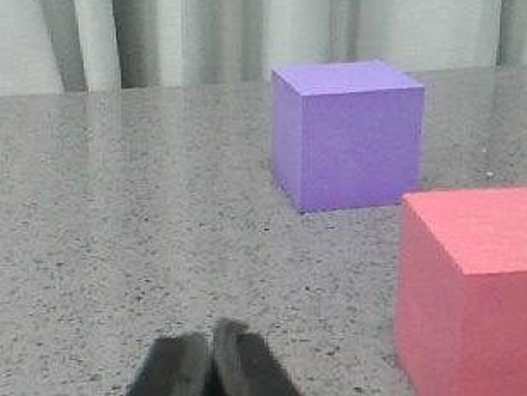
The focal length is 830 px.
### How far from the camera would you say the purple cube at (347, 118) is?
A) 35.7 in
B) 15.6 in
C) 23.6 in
B

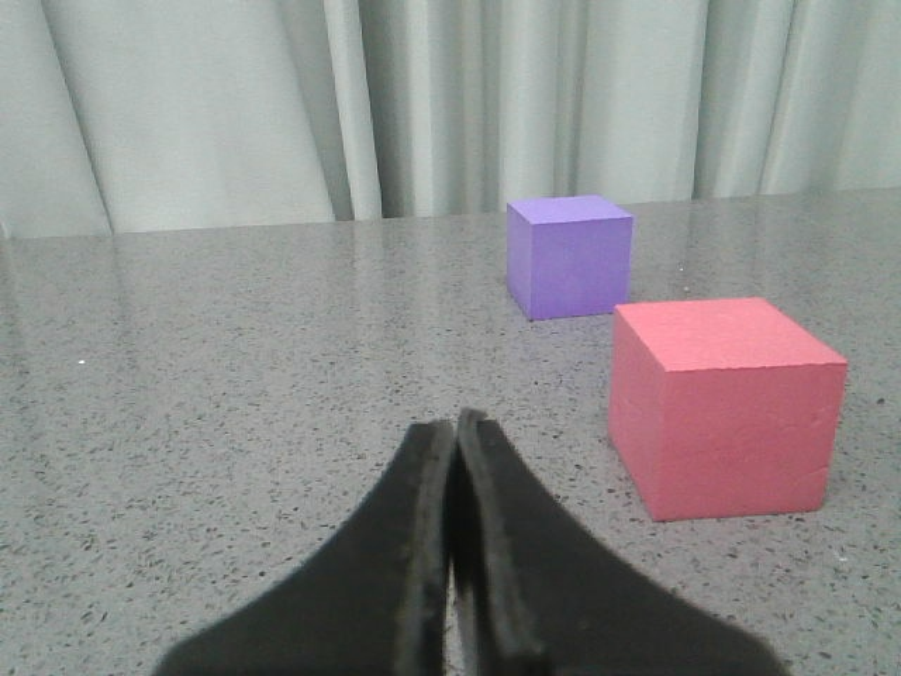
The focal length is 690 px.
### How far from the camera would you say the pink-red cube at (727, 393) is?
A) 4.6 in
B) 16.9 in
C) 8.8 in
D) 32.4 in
C

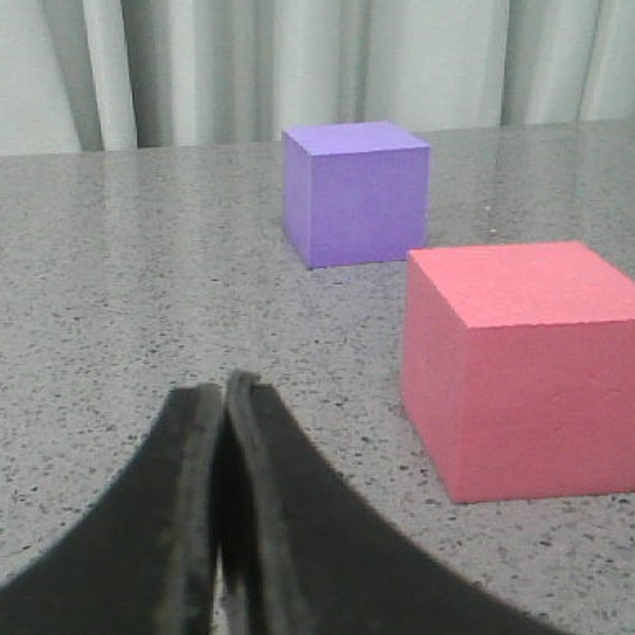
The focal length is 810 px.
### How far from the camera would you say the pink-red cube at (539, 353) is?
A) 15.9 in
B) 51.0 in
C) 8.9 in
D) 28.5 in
C

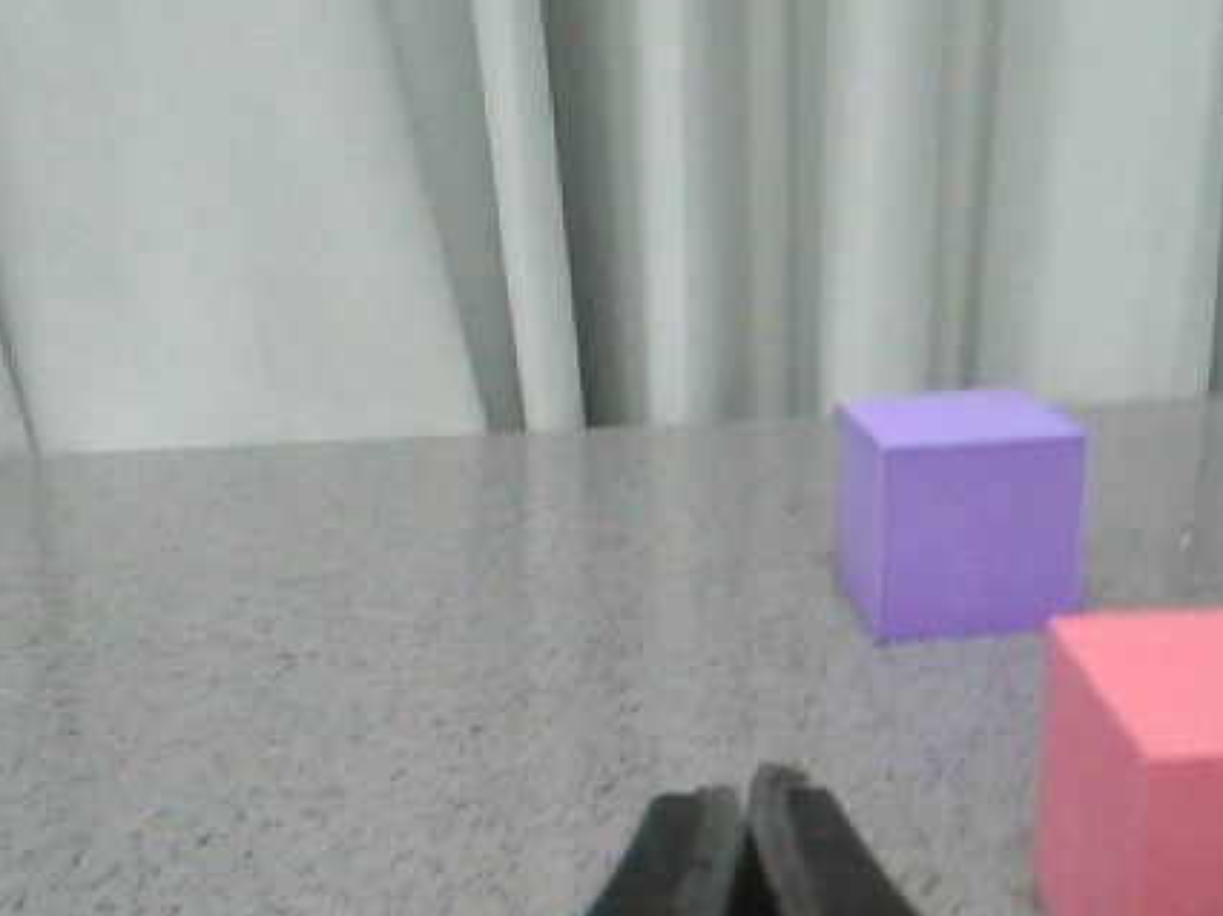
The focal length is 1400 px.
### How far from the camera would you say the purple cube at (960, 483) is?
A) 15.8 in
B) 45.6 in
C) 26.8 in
A

